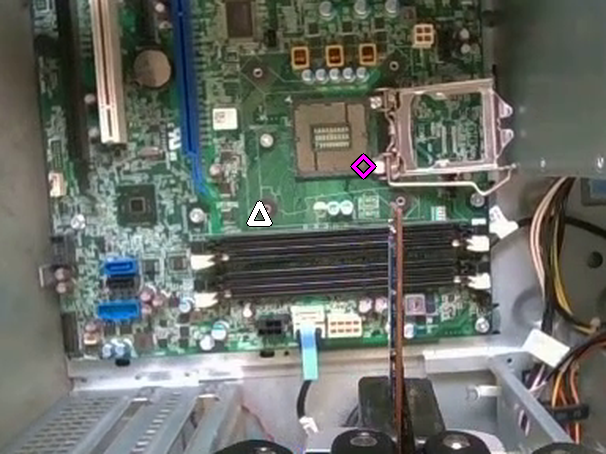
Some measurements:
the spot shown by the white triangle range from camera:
353 millimetres.
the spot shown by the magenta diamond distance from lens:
344 millimetres.
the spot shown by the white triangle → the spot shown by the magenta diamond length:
64 millimetres.
